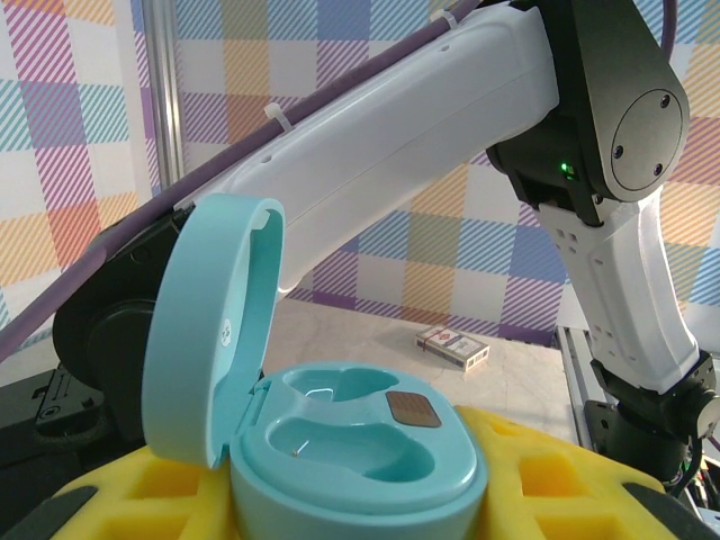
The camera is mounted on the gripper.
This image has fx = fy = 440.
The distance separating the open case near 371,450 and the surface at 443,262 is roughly 71.3 centimeters.
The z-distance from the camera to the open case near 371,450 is 7.1 centimeters.
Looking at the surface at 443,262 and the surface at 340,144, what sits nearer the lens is the surface at 340,144.
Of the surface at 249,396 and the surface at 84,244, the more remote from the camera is the surface at 84,244.
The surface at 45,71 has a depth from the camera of 61.1 centimeters.
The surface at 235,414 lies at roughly 7.5 centimeters from the camera.
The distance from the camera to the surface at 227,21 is 74.7 centimeters.
